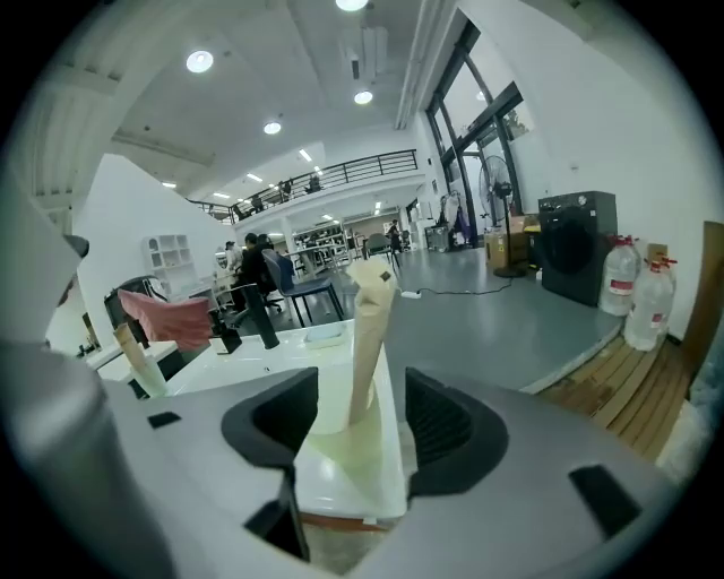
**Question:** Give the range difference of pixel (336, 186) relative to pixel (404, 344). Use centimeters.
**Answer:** 413

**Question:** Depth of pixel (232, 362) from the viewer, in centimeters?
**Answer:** 39

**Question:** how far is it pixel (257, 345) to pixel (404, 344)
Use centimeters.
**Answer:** 87

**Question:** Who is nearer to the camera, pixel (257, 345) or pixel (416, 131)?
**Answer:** pixel (257, 345)

